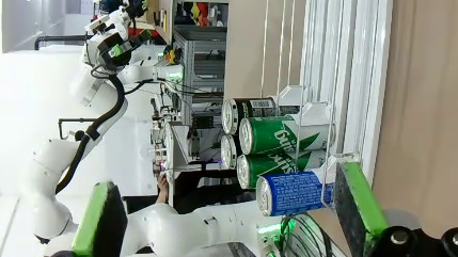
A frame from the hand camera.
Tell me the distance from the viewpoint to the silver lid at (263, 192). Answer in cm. 47.6
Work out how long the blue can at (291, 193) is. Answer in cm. 8.5
